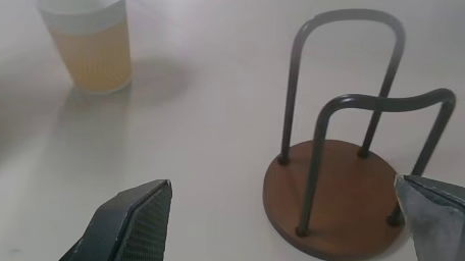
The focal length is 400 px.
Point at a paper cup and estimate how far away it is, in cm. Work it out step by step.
Location: (88, 58)
Opposite edges: (52, 37), (127, 31)
Span in pixels = sqrt((127 - 52)^2 + (37 - 31)^2) = 75 px
Actual span: about 5.8 cm
Depth = focal length * actual span / span in pixels = 400 * 5.8 / 75 = 30.9 cm
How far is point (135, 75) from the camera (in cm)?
38.3
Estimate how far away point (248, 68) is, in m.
0.396
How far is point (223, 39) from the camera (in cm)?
42.9
